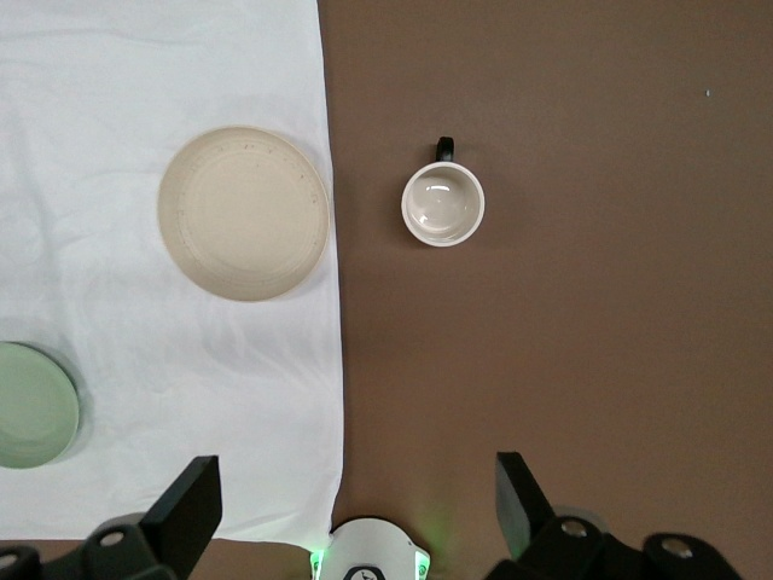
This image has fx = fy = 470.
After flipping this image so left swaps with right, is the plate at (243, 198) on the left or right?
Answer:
right
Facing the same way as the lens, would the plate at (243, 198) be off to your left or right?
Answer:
left
